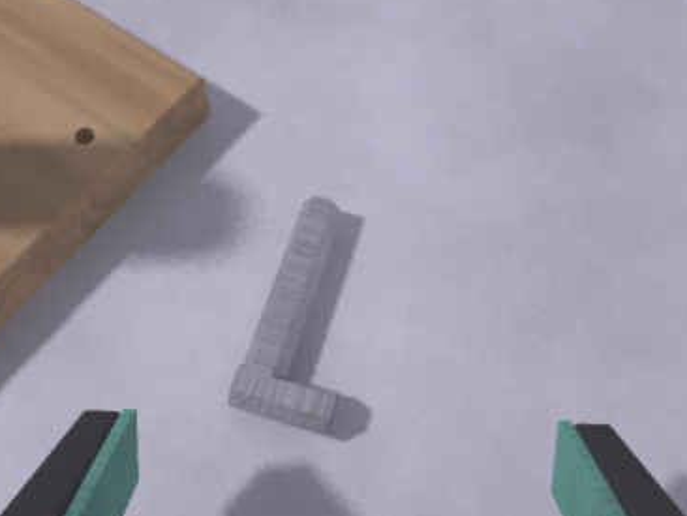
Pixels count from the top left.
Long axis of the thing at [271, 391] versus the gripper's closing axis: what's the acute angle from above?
75°.
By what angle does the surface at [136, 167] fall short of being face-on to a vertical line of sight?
90°.
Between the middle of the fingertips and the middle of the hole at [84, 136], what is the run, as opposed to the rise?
3 inches.
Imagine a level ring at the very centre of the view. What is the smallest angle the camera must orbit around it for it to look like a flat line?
63°.
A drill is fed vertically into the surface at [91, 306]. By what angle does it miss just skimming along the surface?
90°.
